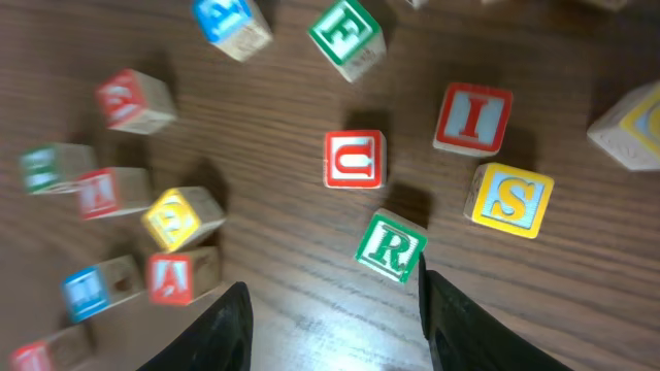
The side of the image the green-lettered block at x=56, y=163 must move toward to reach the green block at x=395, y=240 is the right.
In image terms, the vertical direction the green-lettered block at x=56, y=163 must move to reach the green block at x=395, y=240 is down.
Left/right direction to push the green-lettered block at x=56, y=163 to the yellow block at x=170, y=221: right.
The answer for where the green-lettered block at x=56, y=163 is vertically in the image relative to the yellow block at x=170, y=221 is up.
